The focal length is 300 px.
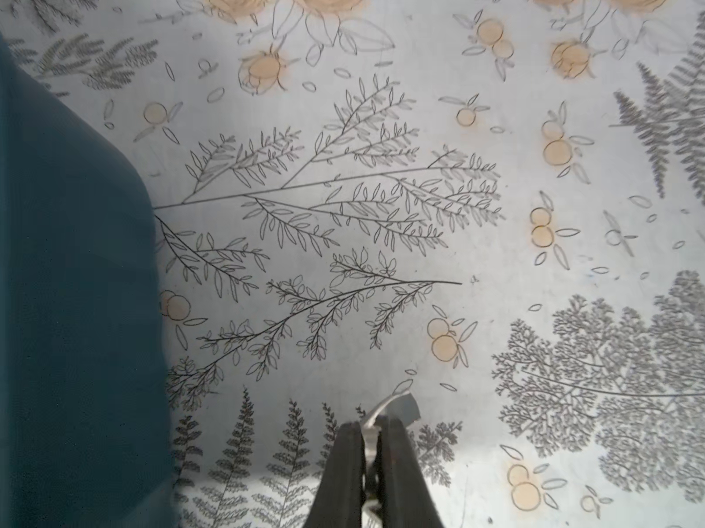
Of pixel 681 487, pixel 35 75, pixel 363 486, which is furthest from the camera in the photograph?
pixel 35 75

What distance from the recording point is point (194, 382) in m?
0.111

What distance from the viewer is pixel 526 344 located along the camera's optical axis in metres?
0.112

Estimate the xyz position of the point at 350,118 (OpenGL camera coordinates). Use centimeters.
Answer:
(0.0, 5.6, -12.3)

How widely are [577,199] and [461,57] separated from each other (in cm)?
7.5

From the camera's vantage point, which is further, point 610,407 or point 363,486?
point 610,407

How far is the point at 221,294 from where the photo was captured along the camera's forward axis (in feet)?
0.377

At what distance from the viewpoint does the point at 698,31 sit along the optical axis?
127 millimetres

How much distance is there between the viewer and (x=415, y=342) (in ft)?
0.368

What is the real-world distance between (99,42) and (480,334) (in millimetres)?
191

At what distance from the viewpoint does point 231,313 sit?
0.114 meters

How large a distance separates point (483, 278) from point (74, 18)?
19.6cm

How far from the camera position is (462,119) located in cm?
12.3

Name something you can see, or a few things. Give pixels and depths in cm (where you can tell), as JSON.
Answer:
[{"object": "floral mat", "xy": [534, 192], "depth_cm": 11.9}, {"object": "storage box", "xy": [39, 274]}, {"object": "wing nut", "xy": [398, 408], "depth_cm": 10.8}]

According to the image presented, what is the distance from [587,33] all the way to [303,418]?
0.193 metres

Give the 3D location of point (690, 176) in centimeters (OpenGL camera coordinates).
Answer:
(14.3, 3.5, -11.9)

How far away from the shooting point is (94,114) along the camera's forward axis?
0.406ft

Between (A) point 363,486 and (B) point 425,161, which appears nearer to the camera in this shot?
(A) point 363,486
